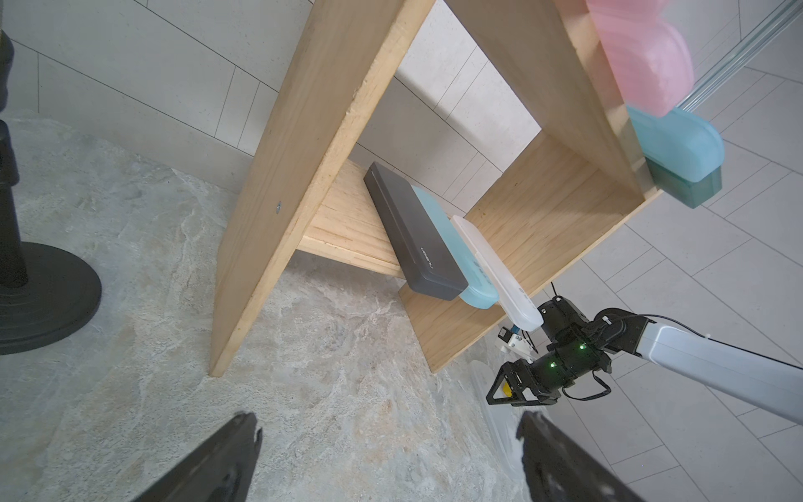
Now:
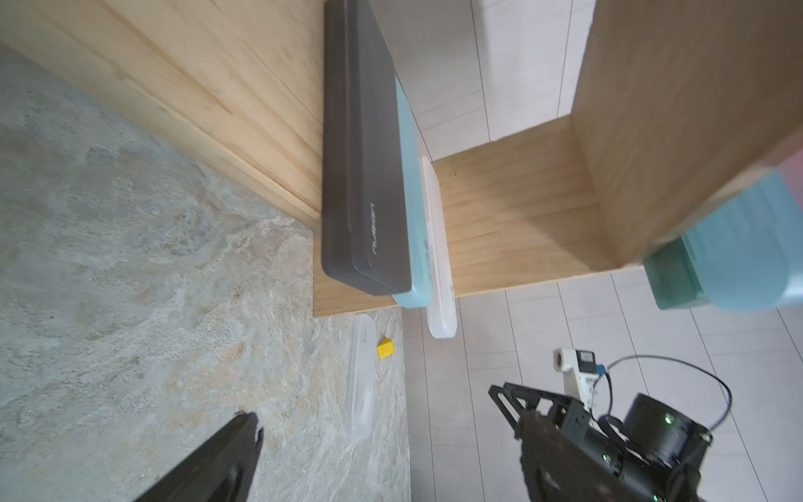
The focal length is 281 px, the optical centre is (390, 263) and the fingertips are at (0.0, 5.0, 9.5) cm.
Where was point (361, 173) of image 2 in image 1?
[410, 235]
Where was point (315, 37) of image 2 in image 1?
[366, 195]
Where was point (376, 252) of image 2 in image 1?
[433, 267]
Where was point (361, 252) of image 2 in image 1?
[425, 270]
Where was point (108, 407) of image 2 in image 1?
[330, 448]
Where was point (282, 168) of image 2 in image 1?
[376, 252]
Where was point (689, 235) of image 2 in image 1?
[646, 153]
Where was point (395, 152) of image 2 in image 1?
[426, 221]
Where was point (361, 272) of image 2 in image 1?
[430, 280]
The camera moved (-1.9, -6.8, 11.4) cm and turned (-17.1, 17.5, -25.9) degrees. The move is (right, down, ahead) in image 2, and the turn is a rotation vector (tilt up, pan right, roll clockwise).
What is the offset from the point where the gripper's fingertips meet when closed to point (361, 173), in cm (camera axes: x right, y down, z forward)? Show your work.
Same point in image 1: (410, 235)
Lens distortion: small
With the camera's turn undone = (410, 235) rotated by (17.1, -17.5, 25.9) degrees = (355, 139)
Disparity in y = 139 - 173 = -34 px
Pixels from centre = 139 - 263 = -124 px
Depth = (focal length * move down - pixels from centre * move ahead) / disparity = (281 * (-6.8) - (-124) * 11.4) / (-34) = (-1910.8 - (-1413.6)) / (-34) = -497.2 / (-34) = 14.6 cm
Right of the camera ~ -1.5 cm
Down from the camera ~ -4.4 cm
Offset = (right, down, depth) - fingertips = (-1.5, -4.4, 14.6) - (0.0, 5.0, 9.5) = (-1.5, -9.4, 5.1) cm
Would the fingertips close on that exact spot? no
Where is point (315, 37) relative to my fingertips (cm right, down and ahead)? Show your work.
Same point in image 1: (366, 195)
Lens distortion: small, but non-square pixels can throw off triangulation
Depth by eye ~ 18.5 cm
Right of the camera ~ -4.9 cm
Down from the camera ~ -13.9 cm
Offset = (right, down, depth) - fingertips = (-4.9, -13.9, 18.5) - (0.0, 5.0, 9.5) = (-4.9, -18.9, 9.0) cm
Would the fingertips close on that exact spot? no
